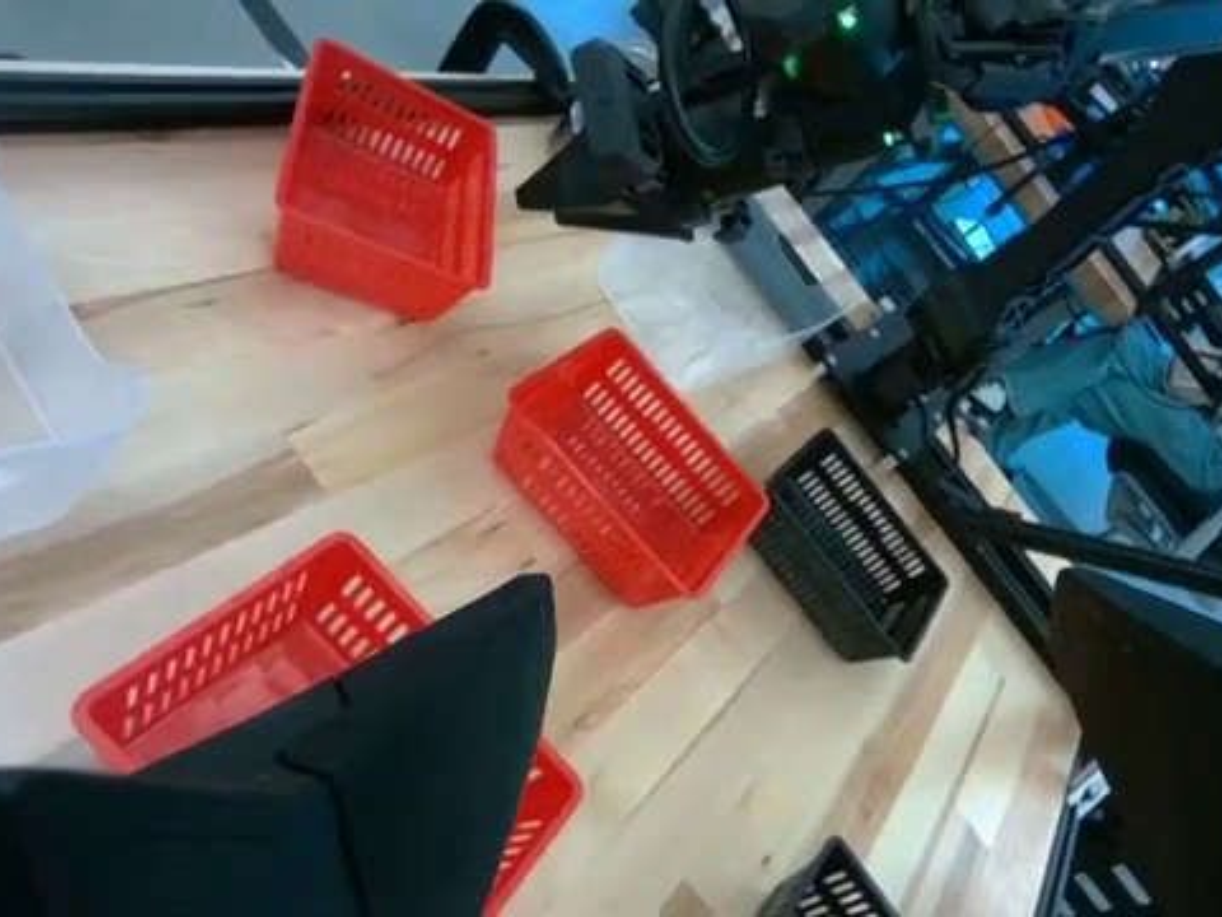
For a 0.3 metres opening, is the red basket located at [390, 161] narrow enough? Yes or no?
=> yes
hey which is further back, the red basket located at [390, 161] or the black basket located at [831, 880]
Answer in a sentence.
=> I'd go with the red basket.
